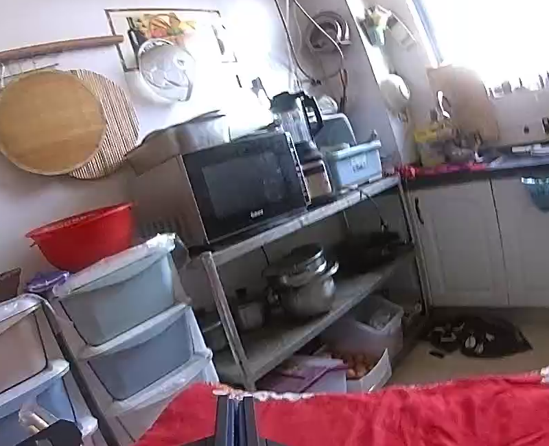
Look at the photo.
farther-by the spot at 510,112 vs the spot at 546,429: 159.5 centimeters
camera-nearest of the spot at 164,147 and the spot at 362,333: The spot at 164,147
line length the spot at 145,324 to the spot at 510,112: 207.6 centimeters
